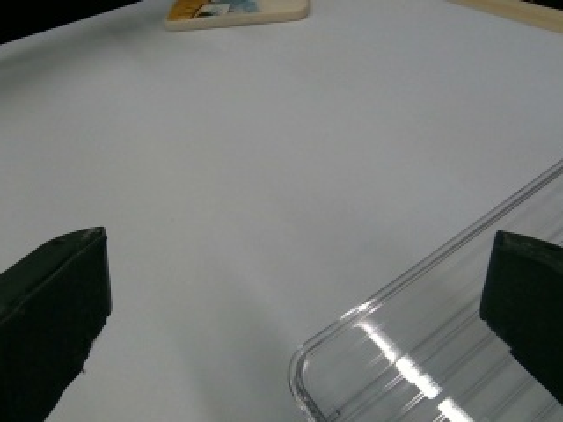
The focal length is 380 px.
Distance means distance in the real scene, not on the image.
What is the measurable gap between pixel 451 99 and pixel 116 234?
0.26 m

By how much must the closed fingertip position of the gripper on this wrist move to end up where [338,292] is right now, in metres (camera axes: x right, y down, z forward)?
(0.027, 0.035, 0.083)

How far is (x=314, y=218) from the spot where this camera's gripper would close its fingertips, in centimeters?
11.7

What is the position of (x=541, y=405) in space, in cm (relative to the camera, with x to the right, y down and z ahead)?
(10.1, 7.6, 15.5)

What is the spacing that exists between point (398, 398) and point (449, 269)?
0.07 m

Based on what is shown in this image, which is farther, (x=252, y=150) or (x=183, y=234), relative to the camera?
(x=252, y=150)

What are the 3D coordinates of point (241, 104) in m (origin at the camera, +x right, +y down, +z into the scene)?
(-0.033, -0.089, 0.317)

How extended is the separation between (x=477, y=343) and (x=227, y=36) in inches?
14.50

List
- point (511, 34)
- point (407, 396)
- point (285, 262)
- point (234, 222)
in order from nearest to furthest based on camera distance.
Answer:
point (407, 396) < point (285, 262) < point (234, 222) < point (511, 34)

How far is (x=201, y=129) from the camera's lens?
0.30 meters

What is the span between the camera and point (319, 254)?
8.34 inches

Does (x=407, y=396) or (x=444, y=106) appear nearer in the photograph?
(x=407, y=396)

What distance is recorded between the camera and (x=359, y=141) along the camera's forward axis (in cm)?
27.0

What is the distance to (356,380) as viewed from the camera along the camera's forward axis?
0.548ft

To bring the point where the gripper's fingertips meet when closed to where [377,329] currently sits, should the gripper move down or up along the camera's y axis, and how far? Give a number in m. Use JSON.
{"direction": "down", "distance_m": 0.049}

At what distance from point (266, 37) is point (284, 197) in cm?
22.6

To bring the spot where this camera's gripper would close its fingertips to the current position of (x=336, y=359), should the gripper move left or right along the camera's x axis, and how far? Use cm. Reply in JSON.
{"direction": "right", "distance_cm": 2.3}

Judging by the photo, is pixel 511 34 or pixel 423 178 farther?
pixel 511 34

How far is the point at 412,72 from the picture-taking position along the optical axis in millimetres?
319

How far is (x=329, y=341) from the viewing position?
179 millimetres

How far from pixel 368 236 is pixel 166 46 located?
1.072ft

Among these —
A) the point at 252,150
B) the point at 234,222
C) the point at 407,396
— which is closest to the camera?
the point at 407,396

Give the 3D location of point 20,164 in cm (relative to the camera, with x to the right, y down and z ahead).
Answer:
(-21.4, -3.8, 29.8)

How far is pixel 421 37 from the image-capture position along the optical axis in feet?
1.16

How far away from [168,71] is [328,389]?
0.33 m

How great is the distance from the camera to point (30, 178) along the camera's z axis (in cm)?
28.5

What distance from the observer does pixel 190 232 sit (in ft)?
0.76
